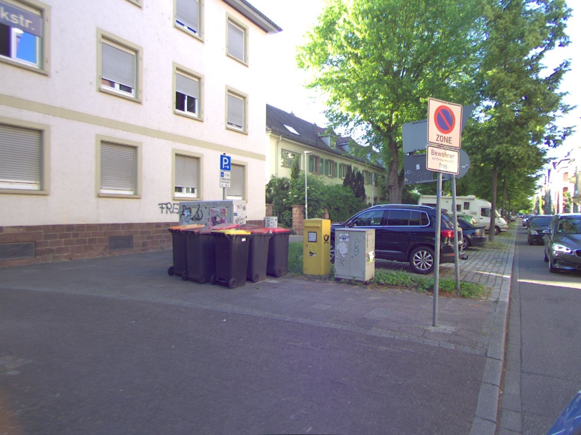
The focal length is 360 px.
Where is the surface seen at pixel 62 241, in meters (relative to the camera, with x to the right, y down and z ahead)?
(-6.16, 0.64, 9.94)

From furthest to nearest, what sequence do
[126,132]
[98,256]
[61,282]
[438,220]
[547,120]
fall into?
[547,120] → [126,132] → [98,256] → [438,220] → [61,282]

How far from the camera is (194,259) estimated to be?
731cm

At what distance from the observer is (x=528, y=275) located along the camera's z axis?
9.01m

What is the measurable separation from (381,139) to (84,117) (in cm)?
1760

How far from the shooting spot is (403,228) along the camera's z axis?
901cm

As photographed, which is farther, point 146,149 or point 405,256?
point 146,149

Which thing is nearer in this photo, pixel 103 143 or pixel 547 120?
pixel 103 143

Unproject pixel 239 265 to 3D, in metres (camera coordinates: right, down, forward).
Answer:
(-0.98, 0.87, 6.92)

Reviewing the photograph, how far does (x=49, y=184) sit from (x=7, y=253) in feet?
6.27

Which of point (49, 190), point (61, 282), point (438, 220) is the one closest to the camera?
point (61, 282)

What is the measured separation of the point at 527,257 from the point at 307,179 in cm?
1137

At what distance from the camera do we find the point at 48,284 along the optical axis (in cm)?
680

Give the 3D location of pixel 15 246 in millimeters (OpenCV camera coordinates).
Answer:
(-6767, 682, 9109)

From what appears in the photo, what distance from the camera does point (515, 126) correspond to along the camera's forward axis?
51.2 ft

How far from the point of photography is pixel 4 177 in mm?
9048

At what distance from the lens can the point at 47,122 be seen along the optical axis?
31.6 ft

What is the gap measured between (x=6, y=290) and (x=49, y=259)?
3638mm

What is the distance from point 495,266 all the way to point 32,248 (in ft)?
41.1

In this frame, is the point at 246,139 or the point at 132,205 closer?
the point at 132,205

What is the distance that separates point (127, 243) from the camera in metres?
11.6

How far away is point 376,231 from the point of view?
25.2 ft

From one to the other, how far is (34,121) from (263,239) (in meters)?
6.86
